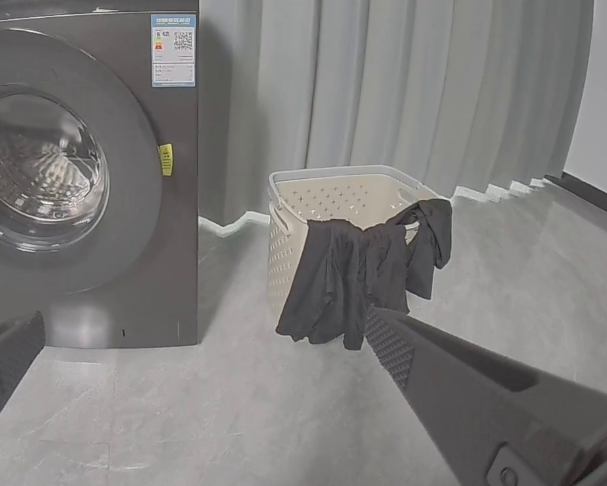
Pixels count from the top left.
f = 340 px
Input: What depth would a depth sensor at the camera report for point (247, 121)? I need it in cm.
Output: 107.4 cm
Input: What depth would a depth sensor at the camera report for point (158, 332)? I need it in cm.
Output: 72.0 cm
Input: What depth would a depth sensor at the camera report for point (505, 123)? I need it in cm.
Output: 151.1 cm
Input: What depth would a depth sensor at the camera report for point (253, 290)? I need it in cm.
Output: 99.9 cm
